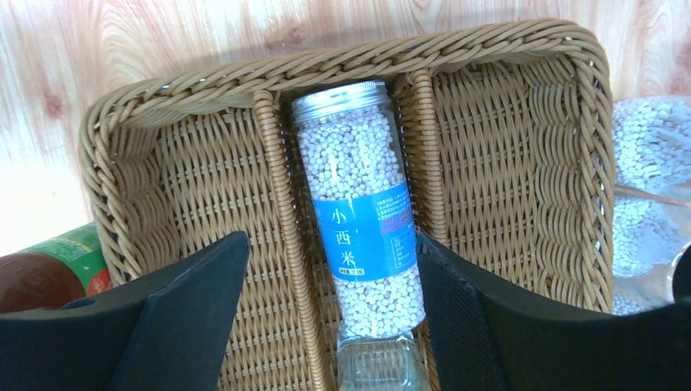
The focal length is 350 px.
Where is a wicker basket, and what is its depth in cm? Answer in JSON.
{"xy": [499, 85], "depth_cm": 24.0}
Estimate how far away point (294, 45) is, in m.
0.241
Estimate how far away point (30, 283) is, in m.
0.162
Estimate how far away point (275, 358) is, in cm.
27.4
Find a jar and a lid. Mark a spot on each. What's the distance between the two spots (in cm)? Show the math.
Jar: pixel (349, 146), depth ≈ 19.1 cm
Lid: pixel (363, 94), depth ≈ 18.7 cm
Difference across the image ≈ 2.9 cm
Depth difference = 19.1 − 18.7 = 0.4 cm
Distance = √(difference across the image² + depth difference²) = √(2.9² + 0.4²) = 2.9 cm
